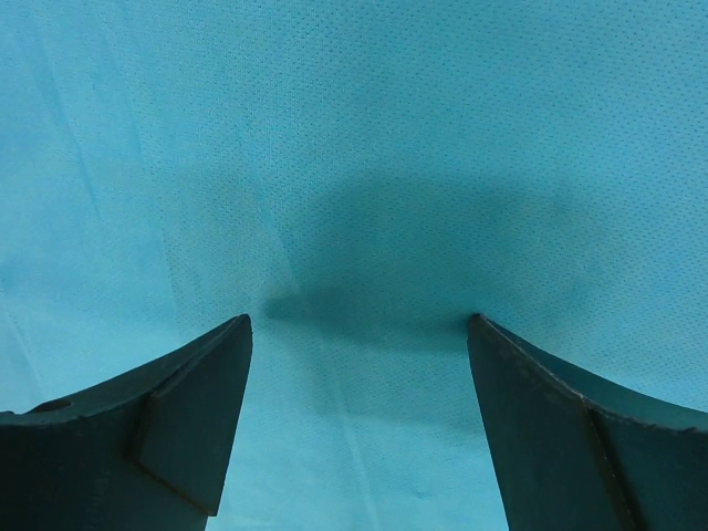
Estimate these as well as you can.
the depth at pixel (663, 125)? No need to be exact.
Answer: The camera is separated from pixel (663, 125) by 117 mm.
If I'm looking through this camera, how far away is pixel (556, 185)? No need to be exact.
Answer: Pixel (556, 185) appears at a camera distance of 128 mm.
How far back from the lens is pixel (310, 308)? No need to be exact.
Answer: Looking through the camera, pixel (310, 308) is about 158 mm away.
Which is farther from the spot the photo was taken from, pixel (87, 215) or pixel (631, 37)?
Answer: Seen from the camera, of pixel (87, 215) and pixel (631, 37) the further one is pixel (87, 215).
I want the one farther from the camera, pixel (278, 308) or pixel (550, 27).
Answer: When pixel (278, 308) and pixel (550, 27) are compared by camera distance, the farther is pixel (278, 308).
